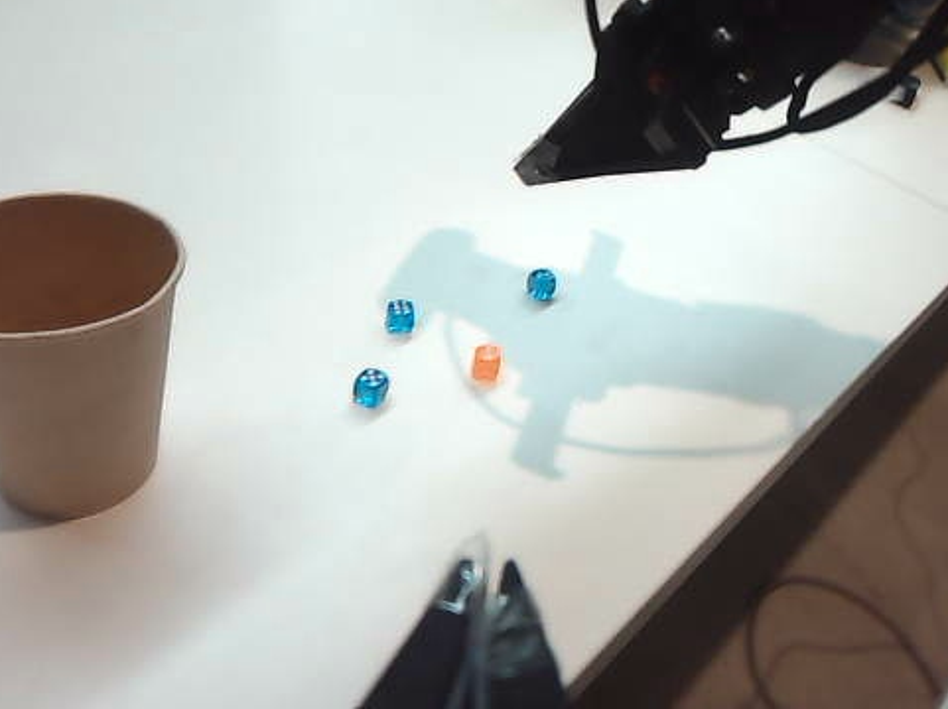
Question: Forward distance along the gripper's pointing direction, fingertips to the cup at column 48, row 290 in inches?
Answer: Approximately 7.7 inches.

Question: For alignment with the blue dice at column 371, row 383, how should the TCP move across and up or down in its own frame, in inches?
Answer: 3.0 inches left; 6.1 inches down.

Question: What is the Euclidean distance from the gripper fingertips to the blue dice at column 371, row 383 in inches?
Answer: Approximately 11.5 inches.

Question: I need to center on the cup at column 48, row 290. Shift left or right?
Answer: Left.

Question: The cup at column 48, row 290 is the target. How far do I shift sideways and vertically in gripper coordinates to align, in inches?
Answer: 6.8 inches left; 3.4 inches down.

